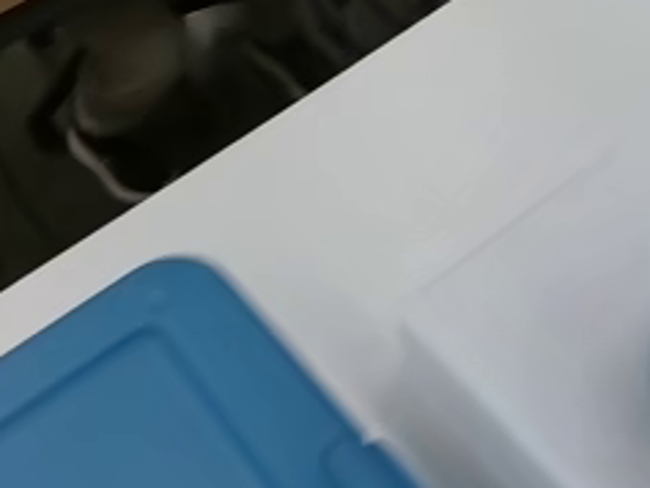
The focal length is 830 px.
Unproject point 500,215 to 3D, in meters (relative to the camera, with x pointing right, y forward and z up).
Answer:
(0.100, 0.477, 0.016)

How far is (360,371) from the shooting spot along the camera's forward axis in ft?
1.432

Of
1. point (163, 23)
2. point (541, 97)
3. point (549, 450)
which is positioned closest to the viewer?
point (549, 450)

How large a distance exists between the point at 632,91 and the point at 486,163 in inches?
3.92

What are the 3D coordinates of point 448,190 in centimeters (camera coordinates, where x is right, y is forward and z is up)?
(7.3, 49.5, 3.2)

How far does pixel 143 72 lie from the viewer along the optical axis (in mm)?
1337

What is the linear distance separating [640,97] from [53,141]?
4.865ft

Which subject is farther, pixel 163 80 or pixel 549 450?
pixel 163 80

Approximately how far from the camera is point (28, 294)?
20.09 inches

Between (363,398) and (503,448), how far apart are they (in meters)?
0.076

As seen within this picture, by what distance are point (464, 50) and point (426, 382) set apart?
247 millimetres

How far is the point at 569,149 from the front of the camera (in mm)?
494

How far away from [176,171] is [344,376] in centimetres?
120.4

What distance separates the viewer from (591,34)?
0.547 m

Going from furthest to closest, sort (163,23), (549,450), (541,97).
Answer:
1. (163,23)
2. (541,97)
3. (549,450)

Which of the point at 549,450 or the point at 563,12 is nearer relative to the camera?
the point at 549,450

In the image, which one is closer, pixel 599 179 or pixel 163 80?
pixel 599 179

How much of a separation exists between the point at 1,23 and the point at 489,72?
1.868 feet

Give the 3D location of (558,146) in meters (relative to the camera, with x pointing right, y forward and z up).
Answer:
(0.138, 0.497, 0.058)

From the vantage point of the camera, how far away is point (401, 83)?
55.4cm

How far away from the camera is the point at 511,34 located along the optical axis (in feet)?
1.839

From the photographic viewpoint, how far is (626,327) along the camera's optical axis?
410mm

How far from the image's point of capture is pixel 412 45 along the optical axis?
22.57 inches
